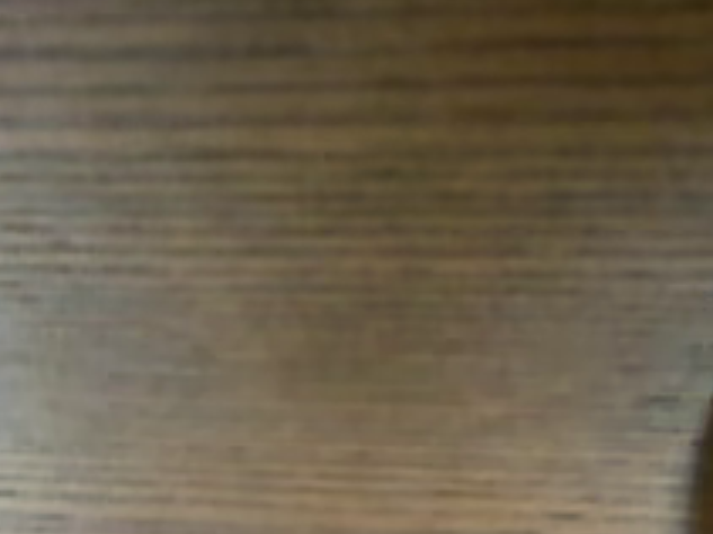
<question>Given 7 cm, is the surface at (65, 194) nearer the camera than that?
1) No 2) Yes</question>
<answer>1</answer>
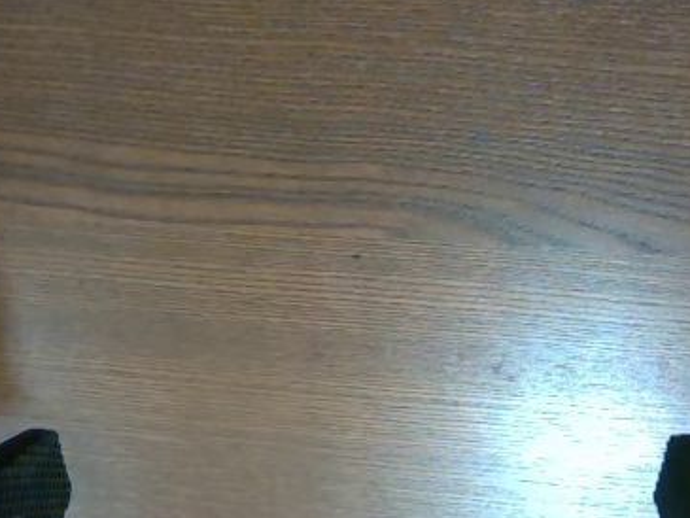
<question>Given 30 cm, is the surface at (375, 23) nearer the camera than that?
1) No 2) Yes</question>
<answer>2</answer>
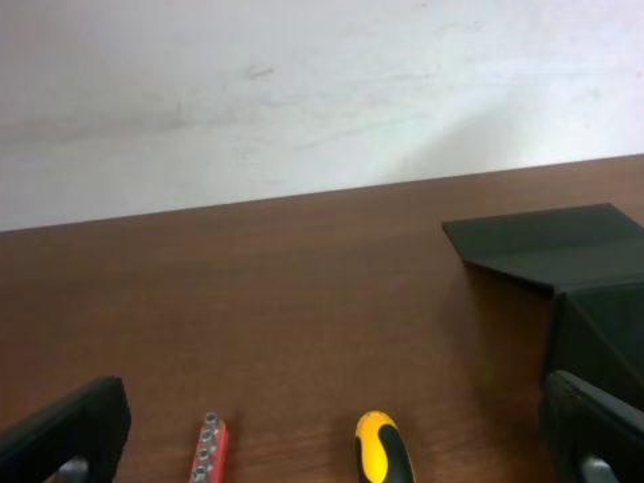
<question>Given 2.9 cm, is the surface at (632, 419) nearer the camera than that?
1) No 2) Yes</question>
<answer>1</answer>
